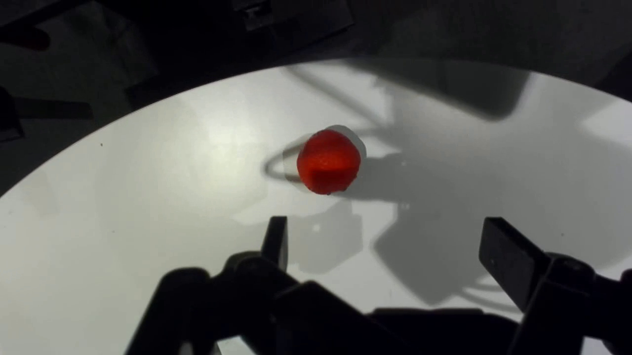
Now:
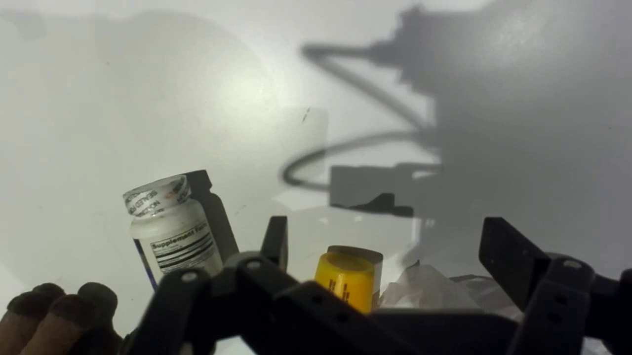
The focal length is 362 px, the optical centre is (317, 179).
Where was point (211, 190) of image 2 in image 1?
hidden
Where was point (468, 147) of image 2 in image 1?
[408, 277]
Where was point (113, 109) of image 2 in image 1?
[117, 267]
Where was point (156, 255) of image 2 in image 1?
out of view
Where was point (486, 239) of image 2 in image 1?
on the gripper
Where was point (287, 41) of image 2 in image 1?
[261, 208]
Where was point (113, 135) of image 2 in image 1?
[117, 288]
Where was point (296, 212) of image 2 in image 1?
hidden
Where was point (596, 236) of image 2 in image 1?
hidden
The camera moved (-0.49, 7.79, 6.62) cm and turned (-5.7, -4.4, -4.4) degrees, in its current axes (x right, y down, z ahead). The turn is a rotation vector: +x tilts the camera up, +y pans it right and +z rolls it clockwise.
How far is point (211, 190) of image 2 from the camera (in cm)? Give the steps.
In image 1: hidden, so can't triangulate
Depth by eye ≈ 25.7 cm
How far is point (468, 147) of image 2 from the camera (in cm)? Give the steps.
In image 1: (408, 277)
Lens distortion: small
Corrected for the turn = (408, 277) rotated by (5.7, 4.4, 4.4) degrees = (429, 249)
Parallax in y = 249 - 147 = 102 px
Pixels from centre = 249 - 179 = 70 px
Depth = (focal length · move down - pixels from centre · move ahead) / parallax = (362 · 7.79 - 70 · 6.62) / 102 = (2819.98 - 463.4) / 102 = 2356.58 / 102 = 23.1 cm
